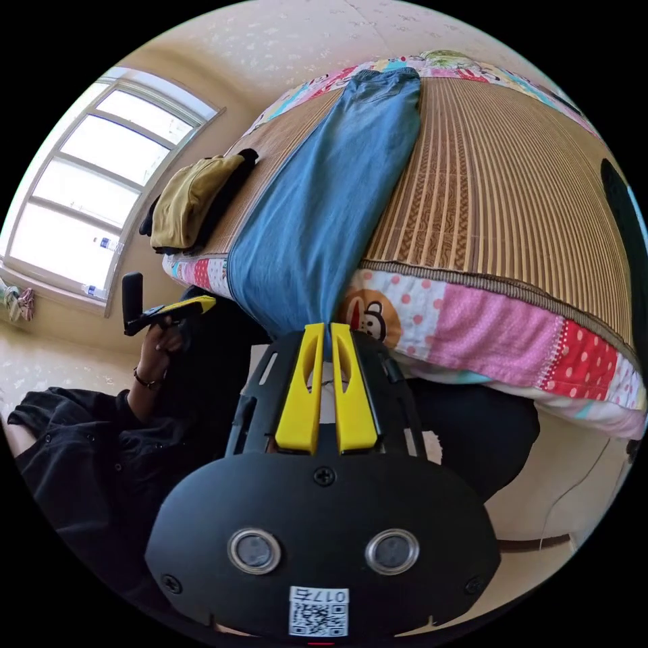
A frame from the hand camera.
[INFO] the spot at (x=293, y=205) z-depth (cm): 23.0
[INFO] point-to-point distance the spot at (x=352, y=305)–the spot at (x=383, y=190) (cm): 14.0
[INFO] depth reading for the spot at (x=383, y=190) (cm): 17.6
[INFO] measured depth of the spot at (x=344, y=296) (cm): 19.6
